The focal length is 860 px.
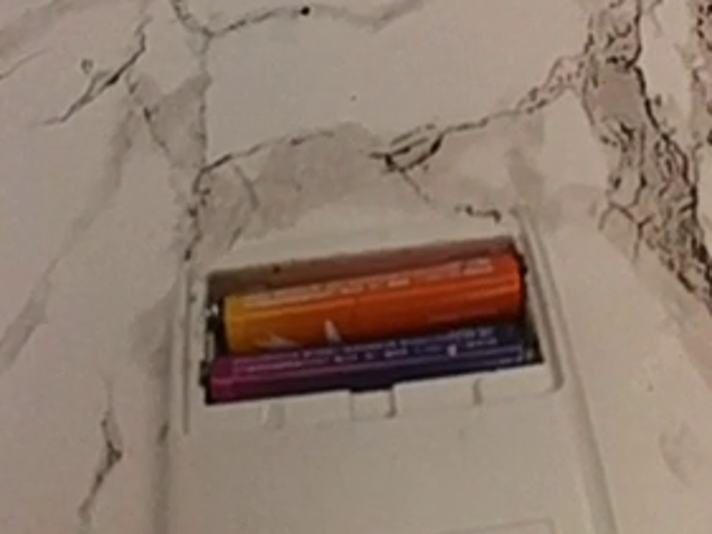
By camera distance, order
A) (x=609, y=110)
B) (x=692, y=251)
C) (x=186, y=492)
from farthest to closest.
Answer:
(x=609, y=110) > (x=692, y=251) > (x=186, y=492)

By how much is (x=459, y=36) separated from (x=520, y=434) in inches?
3.86

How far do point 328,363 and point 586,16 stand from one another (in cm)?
10.4

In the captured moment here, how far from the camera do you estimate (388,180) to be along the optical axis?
0.495ft

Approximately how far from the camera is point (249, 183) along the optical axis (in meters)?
0.154

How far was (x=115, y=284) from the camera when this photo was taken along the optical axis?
0.143 metres

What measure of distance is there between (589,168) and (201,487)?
0.286 feet

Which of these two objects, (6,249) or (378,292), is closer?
(378,292)

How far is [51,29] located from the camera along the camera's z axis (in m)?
0.191

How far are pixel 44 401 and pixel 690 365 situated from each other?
0.332ft

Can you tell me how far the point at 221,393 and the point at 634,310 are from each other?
0.064 m

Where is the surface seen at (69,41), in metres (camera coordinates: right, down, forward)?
(-0.067, -0.052, 0.188)

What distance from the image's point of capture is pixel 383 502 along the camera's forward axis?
0.099 metres

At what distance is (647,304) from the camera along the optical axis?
129mm

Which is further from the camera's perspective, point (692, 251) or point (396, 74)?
point (396, 74)

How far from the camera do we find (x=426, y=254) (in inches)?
5.00

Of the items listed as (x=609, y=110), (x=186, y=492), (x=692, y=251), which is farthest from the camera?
(x=609, y=110)

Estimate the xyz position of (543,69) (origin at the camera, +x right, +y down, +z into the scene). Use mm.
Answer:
(37, -39, 164)

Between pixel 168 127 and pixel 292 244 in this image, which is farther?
pixel 168 127

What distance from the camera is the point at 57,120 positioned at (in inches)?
6.74

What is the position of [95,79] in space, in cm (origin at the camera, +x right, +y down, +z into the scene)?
(-5.7, -4.0, 17.7)

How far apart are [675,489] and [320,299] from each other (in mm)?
57

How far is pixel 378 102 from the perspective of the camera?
0.536 ft
